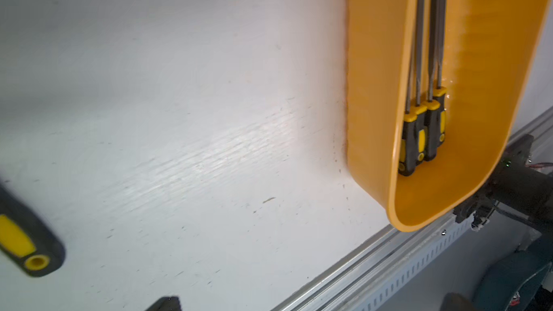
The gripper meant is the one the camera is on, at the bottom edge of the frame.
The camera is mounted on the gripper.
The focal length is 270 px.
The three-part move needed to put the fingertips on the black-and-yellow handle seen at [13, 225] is 13.7 cm to the left, 0.5 cm up and 3.4 cm forward.
